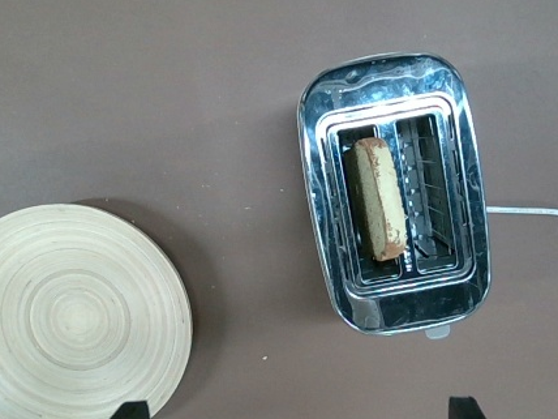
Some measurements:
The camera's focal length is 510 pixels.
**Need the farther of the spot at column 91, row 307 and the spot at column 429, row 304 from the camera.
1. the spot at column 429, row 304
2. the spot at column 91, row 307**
2.

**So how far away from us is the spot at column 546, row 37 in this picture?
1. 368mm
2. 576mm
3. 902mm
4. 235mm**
2.

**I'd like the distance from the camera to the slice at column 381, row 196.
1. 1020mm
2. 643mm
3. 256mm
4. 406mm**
4.

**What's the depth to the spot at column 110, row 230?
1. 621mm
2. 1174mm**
1.

